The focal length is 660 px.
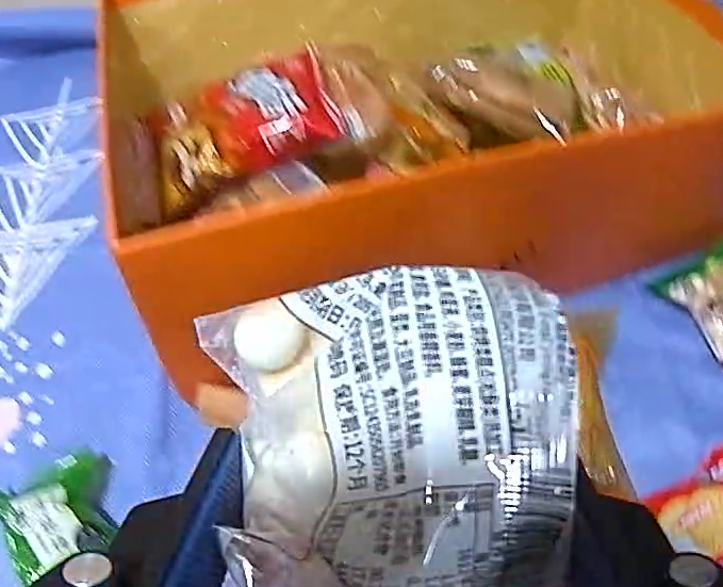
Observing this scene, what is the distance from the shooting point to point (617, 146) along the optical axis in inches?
9.62

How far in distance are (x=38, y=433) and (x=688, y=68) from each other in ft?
1.384

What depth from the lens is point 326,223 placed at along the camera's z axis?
0.226 m

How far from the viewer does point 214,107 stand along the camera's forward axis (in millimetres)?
345

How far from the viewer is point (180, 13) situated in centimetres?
35.8

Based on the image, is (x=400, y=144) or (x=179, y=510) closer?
(x=179, y=510)

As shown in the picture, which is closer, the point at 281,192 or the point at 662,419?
the point at 662,419

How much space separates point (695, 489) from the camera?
0.249 m

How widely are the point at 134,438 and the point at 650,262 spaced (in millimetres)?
284

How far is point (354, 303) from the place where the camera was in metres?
0.117

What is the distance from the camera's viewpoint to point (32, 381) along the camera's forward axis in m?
0.307

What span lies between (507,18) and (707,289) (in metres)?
0.242

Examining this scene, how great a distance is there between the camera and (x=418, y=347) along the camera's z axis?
10.8cm

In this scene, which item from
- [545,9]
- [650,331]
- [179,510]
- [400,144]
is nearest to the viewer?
[179,510]

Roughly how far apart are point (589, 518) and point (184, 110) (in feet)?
1.064

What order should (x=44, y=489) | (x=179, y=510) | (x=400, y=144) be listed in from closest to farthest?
(x=179, y=510) → (x=44, y=489) → (x=400, y=144)

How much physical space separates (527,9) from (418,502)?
0.428 meters

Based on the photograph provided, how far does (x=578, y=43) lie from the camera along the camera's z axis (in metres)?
0.458

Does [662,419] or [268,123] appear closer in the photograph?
[662,419]

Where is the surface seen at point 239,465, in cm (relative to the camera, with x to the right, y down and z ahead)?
(-2.0, 2.8, 10.5)

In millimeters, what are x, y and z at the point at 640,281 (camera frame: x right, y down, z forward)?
(155, -6, 343)

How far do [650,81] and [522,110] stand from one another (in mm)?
124

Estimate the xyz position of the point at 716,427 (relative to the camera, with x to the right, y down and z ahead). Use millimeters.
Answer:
(176, 68, 289)
